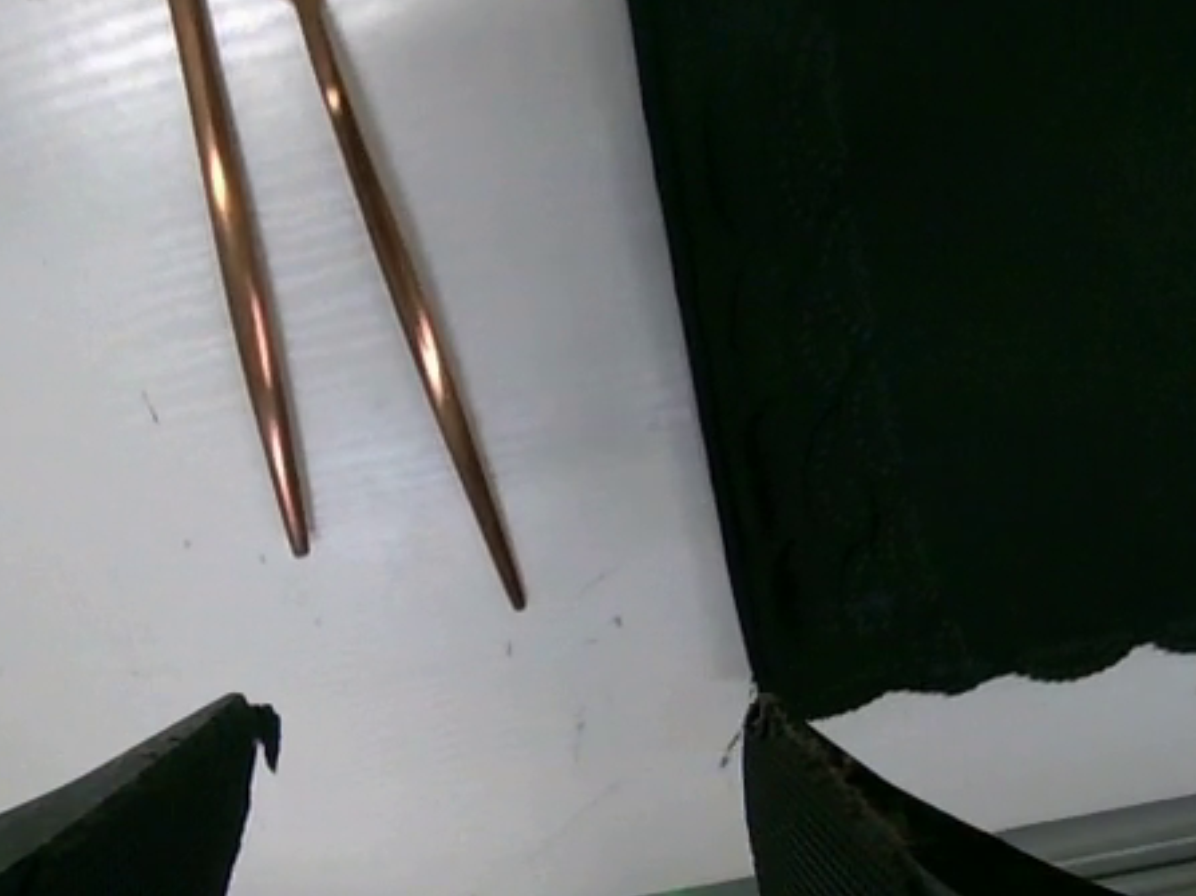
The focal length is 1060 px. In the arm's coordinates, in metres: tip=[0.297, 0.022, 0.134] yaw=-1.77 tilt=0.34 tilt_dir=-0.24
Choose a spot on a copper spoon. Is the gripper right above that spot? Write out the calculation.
Copper spoon: at (210, 110)
Where the gripper would land: (507, 395)
Gap right in the image ≈ -0.062 m
Gap up in the image ≈ 0.065 m
Image right, in the arm's axes = (cos(yaw), sin(yaw)) = (cos(-1.77), sin(-1.77)) = (-0.198, -0.980)
Image up, in the arm's axes = (-sin(yaw), cos(yaw)) = (0.980, -0.198)
Move = gap right * image right + gap up * image up = -0.062 * (-0.198, -0.980) + 0.065 * (0.980, -0.198) = (0.076, 0.048) m
New position = tip + move = (0.297, 0.022) + (0.076, 0.048) = (0.373, 0.070) m
Distance to move = sqrt(0.076^2 + 0.048^2) = 0.090 m
Lined up (within 0.02 m)? 0.090 >= 0.02, so no
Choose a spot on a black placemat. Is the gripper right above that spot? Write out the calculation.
Black placemat: at (1050, 413)
Where the gripper would land: (507, 395)
Gap right in the image ≈ 0.132 m
Gap up in the image ≈ -0.003 m
Image right, in the arm's axes = (cos(yaw), sin(yaw)) = (cos(-1.77), sin(-1.77)) = (-0.198, -0.980)
Image up, in the arm's axes = (-sin(yaw), cos(yaw)) = (0.980, -0.198)
Move = gap right * image right + gap up * image up = 0.132 * (-0.198, -0.980) + (-0.003) * (0.980, -0.198) = (-0.029, -0.129) m
New position = tip + move = (0.297, 0.022) + (-0.029, -0.129) = (0.268, -0.107) m
Distance to move = sqrt((-0.029)^2 + (-0.129)^2) = 0.132 m
Lined up (within 0.02 m)? 0.132 >= 0.02, so no
